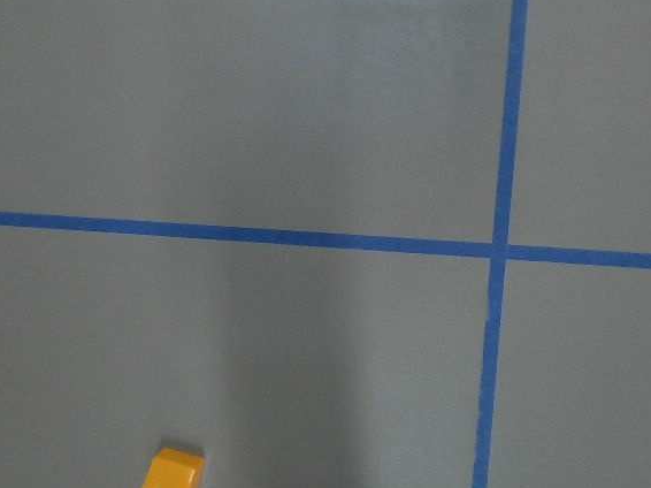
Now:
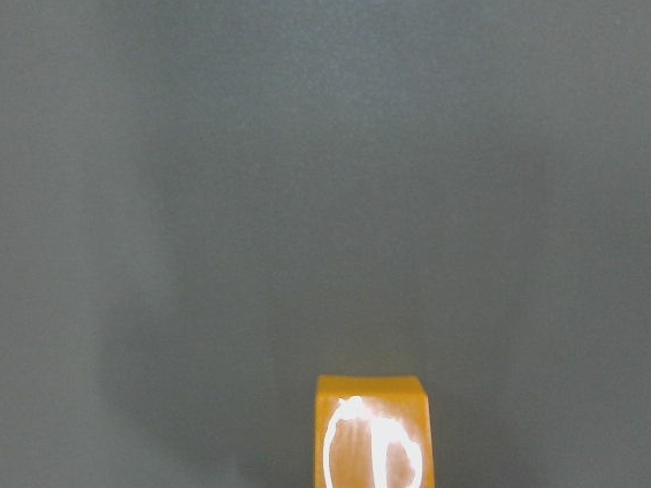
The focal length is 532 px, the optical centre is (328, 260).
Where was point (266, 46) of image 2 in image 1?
[146, 305]
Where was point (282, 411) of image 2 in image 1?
[139, 460]
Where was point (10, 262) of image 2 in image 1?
[34, 381]
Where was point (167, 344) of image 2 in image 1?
[94, 424]
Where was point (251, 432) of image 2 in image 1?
[125, 467]
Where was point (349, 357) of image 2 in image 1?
[169, 440]
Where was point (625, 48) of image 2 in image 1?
[295, 323]
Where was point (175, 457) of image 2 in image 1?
[93, 473]
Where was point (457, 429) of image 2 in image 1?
[212, 478]
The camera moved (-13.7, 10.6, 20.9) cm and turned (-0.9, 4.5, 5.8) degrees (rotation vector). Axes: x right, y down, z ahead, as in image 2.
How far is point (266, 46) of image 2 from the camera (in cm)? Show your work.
Match in image 1: (146, 305)
Lens distortion: small
Corrected for the turn = (146, 305) rotated by (0.9, -4.5, -5.8) degrees = (104, 319)
Shift in y = 319 - 46 = 273 px
Pixels from centre = 319 - 260 = 59 px
Depth = (focal length × move down - pixels from centre × move ahead) / shift = (532 × 10.6 - 59 × 20.9) / 273 = (5639.2 - 1233.1) / 273 = 4406.1 / 273 = 16.1 cm
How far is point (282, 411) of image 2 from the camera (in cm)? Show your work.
Match in image 1: (139, 460)
Lens distortion: small
Corrected for the turn = (139, 460) rotated by (0.9, -4.5, -5.8) degrees = (114, 477)
Shift in x = 114 - 282 = -168 px
Pixels from centre = 114 - 328 = -214 px
Depth = (focal length × move right - pixels from centre × move ahead) / shift = (532 × (-13.7) - (-214) × 20.9) / (-168) = (-7288.4 - (-4472.6)) / (-168) = -2815.8 / (-168) = 16.8 cm
